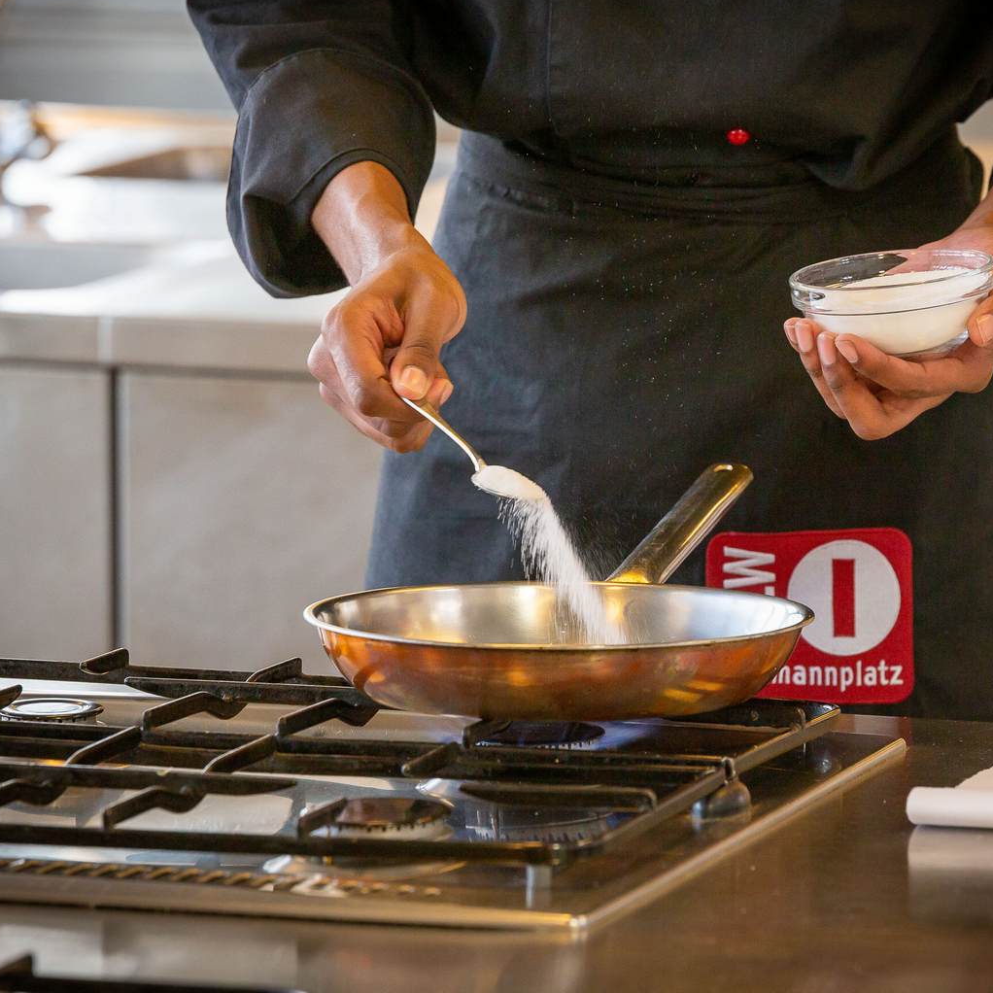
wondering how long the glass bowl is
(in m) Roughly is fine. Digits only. 0.1
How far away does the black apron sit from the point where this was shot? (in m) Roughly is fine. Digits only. 2.0
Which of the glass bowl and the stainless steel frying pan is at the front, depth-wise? stainless steel frying pan
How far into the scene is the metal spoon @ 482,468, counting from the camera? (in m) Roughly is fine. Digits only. 1.8
